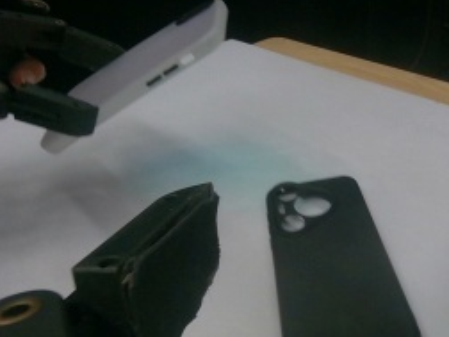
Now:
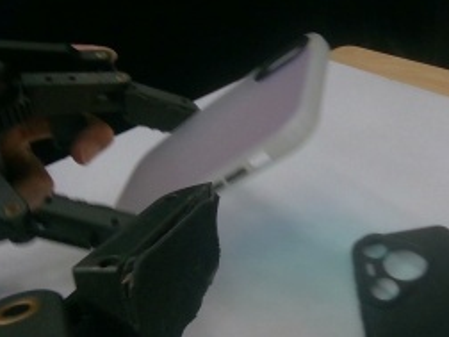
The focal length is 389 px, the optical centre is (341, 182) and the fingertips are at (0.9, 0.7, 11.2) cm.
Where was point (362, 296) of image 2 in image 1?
[272, 230]
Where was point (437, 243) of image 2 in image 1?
[342, 189]
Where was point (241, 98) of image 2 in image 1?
[164, 38]
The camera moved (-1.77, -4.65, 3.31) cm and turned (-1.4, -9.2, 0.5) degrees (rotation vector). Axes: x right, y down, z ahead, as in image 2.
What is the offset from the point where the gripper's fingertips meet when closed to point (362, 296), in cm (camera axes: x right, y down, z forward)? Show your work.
Match in image 1: (272, 230)
Lens distortion: small
Without the rotation = (272, 230) rotated by (1.4, 9.2, -0.5) degrees = (336, 220)
Parallax in y = 220 - 296 = -76 px
Pixels from centre = 220 - 182 = 38 px
Depth = (focal length · move down - pixels from centre · move ahead) / parallax = (389 · (-4.65) - 38 · 3.31) / (-76) = (-1808.85 - 125.78) / (-76) = -1934.63 / (-76) = 25.5 cm
Right of the camera = (x - centre x) · depth / focal length = (362 - 341) · 25.5 / 389 = 1.4 cm
Down from the camera = (y - centre y) · depth / focal length = (296 - 182) · 25.5 / 389 = 7.5 cm
Offset = (right, down, depth) - fingertips = (1.4, 7.5, 25.5) - (0.9, 0.7, 11.2) = (0.5, 6.8, 14.3) cm
Would closing now pinch that exact spot? no
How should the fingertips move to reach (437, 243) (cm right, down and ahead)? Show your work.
Match in image 1: (342, 189)
Lens distortion: small
Without the rotation = (342, 189) rotated by (1.4, 9.2, -0.5) degrees = (405, 179)
Parallax in y = 179 - 243 = -64 px
Pixels from centre = 179 - 182 = -3 px
Depth = (focal length · move down - pixels from centre · move ahead) / parallax = (389 · (-4.65) - (-3) · 3.31) / (-64) = (-1808.85 - (-9.93)) / (-64) = -1798.92 / (-64) = 28.1 cm
Right of the camera = (x - centre x) · depth / focal length = (437 - 341) · 28.1 / 389 = 6.9 cm
Down from the camera = (y - centre y) · depth / focal length = (243 - 182) · 28.1 / 389 = 4.4 cm
Offset = (right, down, depth) - fingertips = (6.9, 4.4, 28.1) - (0.9, 0.7, 11.2) = (6.0, 3.7, 16.9) cm
Would closing now pinch that exact spot? no
